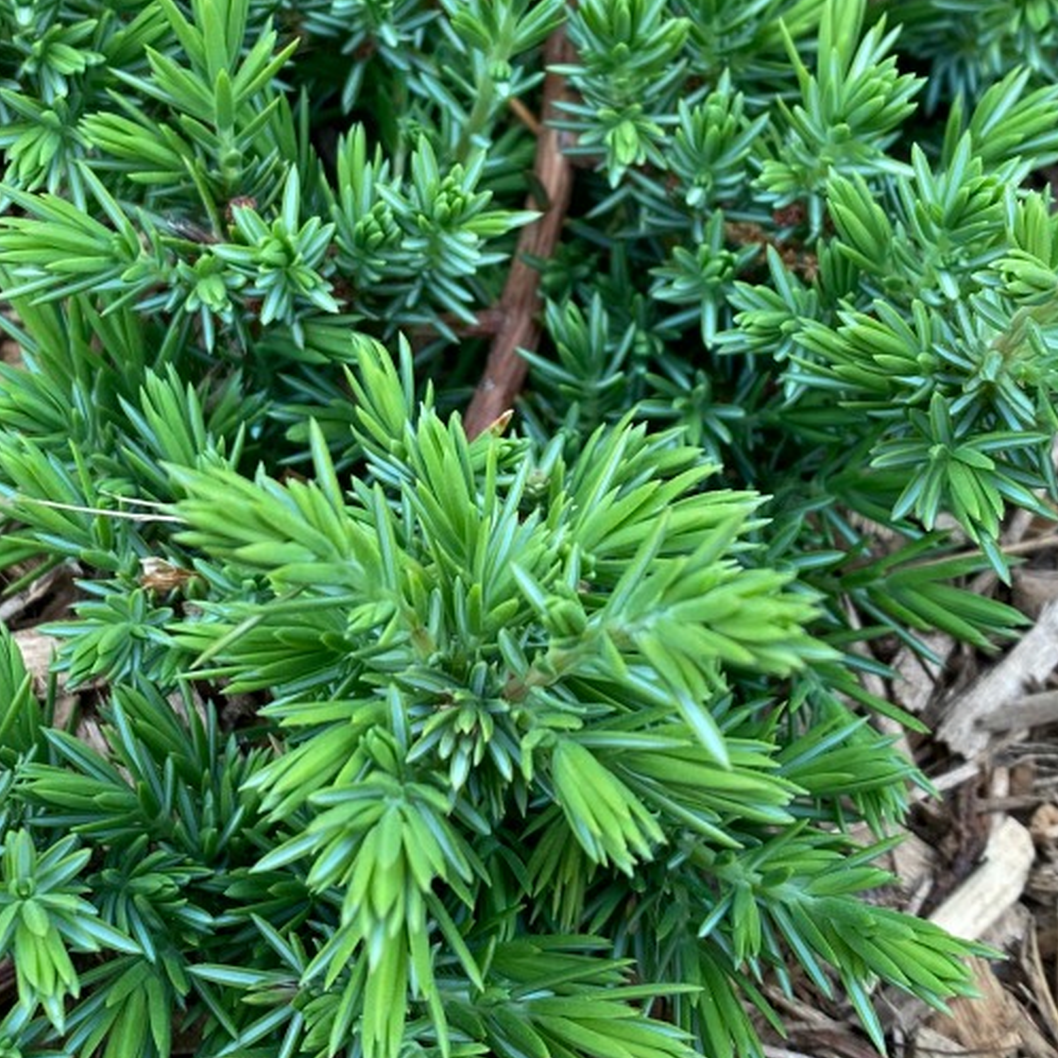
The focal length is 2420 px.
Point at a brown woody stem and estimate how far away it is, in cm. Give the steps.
Location: (527, 256)
Endpoints: (481, 434), (561, 26)
Apparent size = sqrt((561 - 481)**2 + (434 - 26)**2) = 416 px
Actual size ~ 9.5 cm
Distance = focal length * actual size / apparent size = 2420 * 9.5 / 416 = 55.3 cm
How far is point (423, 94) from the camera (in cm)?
53.7
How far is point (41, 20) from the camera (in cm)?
50.6
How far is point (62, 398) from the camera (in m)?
0.504
